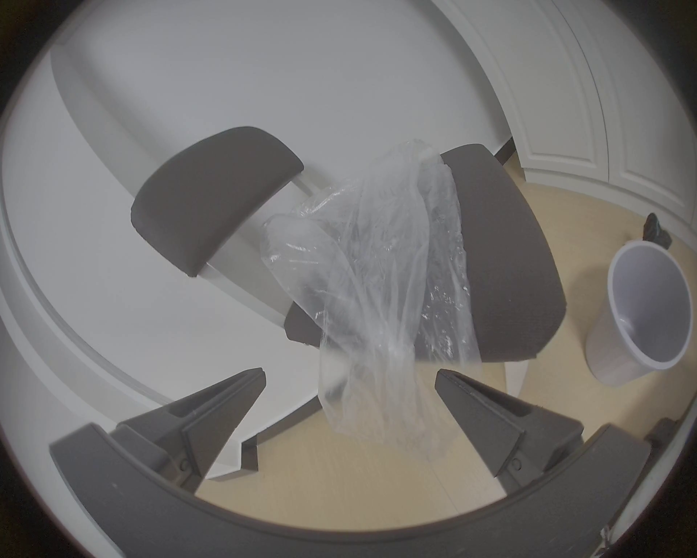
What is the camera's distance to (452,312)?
0.132m

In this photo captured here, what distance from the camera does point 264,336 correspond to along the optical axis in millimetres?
458

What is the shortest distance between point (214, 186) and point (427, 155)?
0.372 meters

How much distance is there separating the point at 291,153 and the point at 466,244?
1.512 ft

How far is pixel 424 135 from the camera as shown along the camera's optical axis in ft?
1.971

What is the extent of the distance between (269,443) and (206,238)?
0.982m

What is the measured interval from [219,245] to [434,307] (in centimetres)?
33.5

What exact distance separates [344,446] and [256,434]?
1.544 feet

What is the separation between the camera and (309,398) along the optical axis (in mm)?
617

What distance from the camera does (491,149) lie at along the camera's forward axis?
2.287 ft

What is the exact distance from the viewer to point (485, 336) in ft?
0.352

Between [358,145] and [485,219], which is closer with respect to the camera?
[485,219]

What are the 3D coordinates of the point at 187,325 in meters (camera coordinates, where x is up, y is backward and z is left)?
(-0.126, -0.410, 0.441)

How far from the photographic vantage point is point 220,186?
28.3cm

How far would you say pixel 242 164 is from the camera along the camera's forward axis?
1.047ft

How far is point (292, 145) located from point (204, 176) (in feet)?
1.151

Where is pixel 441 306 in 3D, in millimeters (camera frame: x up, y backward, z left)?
(-21, -140, -75)

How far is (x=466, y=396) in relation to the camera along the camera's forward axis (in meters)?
0.061

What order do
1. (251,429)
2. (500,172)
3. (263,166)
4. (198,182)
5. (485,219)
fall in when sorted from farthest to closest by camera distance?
(251,429)
(263,166)
(198,182)
(500,172)
(485,219)

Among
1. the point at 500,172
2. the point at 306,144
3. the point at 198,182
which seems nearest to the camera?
the point at 500,172

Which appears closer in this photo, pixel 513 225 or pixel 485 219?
pixel 513 225

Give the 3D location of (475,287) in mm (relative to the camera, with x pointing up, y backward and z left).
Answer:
(-6, -128, -99)

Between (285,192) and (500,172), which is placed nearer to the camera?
(500,172)
